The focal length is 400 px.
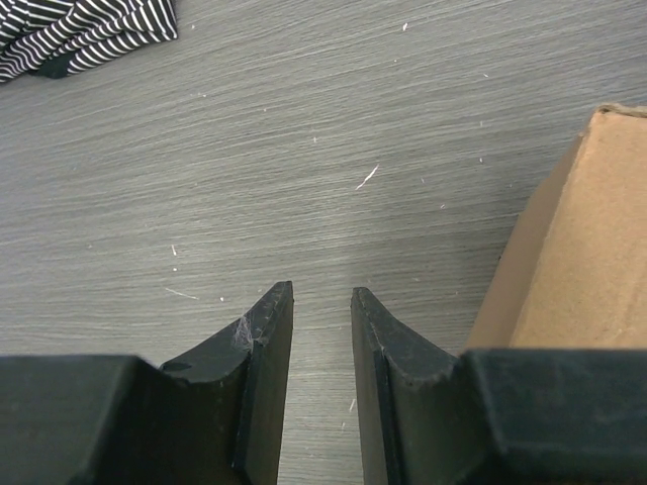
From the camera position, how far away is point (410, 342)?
0.091 m

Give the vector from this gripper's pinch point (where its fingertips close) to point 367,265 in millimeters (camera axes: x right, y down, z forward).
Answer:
(35, -1, 154)

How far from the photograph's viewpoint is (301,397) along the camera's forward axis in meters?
0.311

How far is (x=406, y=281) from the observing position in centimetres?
29.3

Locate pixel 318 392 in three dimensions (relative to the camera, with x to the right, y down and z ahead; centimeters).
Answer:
(-0.4, 11.5, 30.7)

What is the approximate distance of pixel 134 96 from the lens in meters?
0.389

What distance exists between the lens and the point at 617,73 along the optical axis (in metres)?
0.262

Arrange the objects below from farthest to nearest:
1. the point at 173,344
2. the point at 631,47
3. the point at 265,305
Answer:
the point at 173,344
the point at 631,47
the point at 265,305

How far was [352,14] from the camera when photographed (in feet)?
1.065

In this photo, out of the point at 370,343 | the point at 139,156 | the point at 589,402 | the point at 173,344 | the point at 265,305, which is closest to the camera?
the point at 589,402

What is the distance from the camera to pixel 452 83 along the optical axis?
0.967 ft

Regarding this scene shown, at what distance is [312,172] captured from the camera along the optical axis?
324 millimetres

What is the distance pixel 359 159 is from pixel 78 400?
0.295 m

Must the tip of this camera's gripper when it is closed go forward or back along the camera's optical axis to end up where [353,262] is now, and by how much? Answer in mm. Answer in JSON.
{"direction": "forward", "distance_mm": 158}

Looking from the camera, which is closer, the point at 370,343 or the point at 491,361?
the point at 491,361

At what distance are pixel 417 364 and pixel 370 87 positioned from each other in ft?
0.922

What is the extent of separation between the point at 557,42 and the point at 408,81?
0.341 ft

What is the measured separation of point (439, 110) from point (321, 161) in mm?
98

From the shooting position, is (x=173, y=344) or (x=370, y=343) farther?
(x=173, y=344)

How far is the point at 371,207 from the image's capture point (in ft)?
1.005

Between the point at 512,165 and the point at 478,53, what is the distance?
8.9 cm

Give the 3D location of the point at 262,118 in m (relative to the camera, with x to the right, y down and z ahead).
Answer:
(-0.053, -0.109, 0.342)

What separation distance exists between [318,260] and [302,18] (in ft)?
0.685

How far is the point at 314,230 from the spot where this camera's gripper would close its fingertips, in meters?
0.172

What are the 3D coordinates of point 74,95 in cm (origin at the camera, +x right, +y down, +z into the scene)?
(-26.4, -15.8, 41.4)

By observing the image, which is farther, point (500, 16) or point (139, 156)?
point (139, 156)

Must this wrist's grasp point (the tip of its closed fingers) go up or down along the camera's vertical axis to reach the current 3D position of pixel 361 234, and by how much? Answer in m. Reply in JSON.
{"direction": "up", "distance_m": 0.024}
